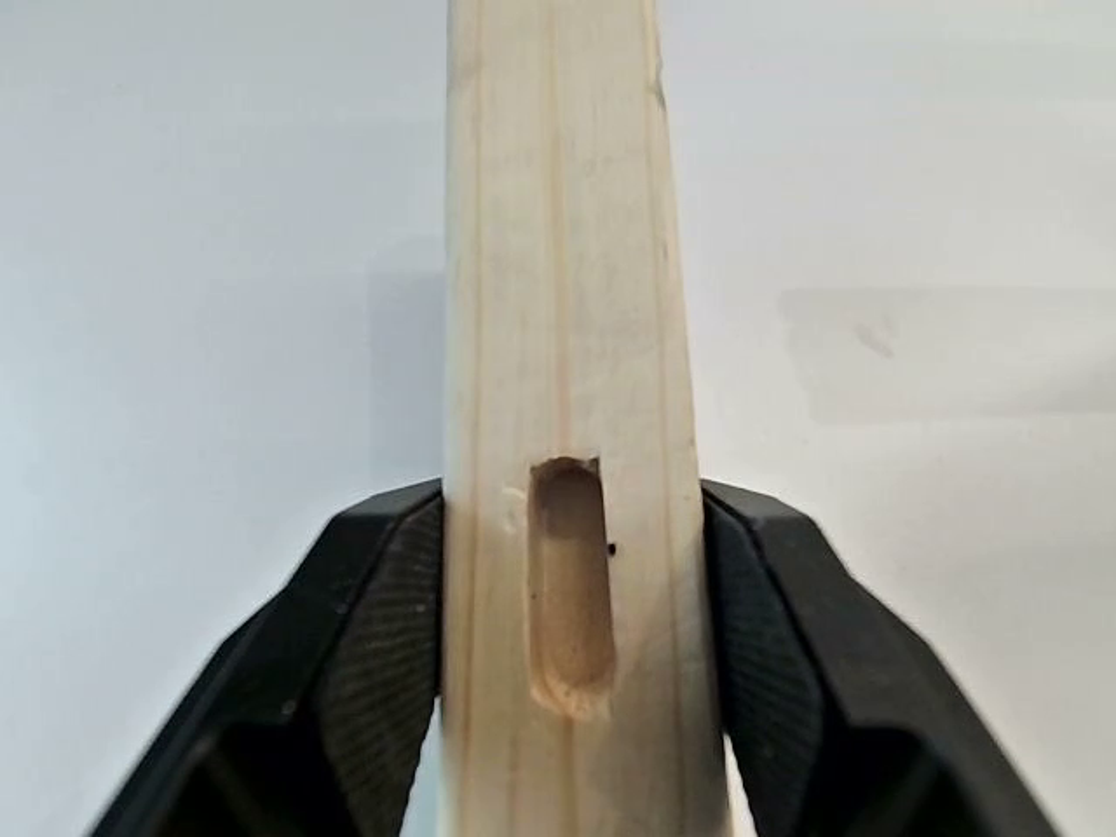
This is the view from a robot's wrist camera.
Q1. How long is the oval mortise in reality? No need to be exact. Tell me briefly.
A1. Taking its longest dimension, the oval mortise measures about 4 cm.

